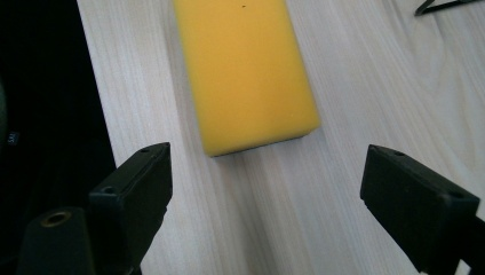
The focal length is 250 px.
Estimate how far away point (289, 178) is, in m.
0.17
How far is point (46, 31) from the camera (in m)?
0.29
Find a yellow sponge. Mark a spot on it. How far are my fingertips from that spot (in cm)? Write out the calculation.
Where the fingertips would meet: at (261, 151), depth ≈ 11.2 cm
Yellow sponge: at (256, 109), depth ≈ 14.2 cm
Ahead = object depth - fingertip depth = 14.2 - 11.2 = 3.0 cm
Right of the fingertips ≈ 0.0 cm
Down from the fingertips ≈ -2.2 cm
Straight-line distance = √(ahead² + right² + down²) = √(3.0² + 0.0² + (-2.2)²) = 3.7 cm
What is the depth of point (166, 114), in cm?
17.4
